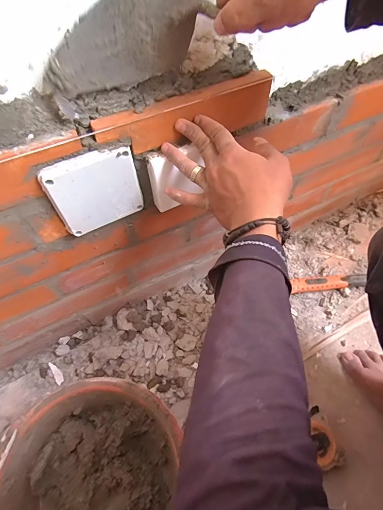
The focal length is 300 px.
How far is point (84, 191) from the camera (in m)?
0.359
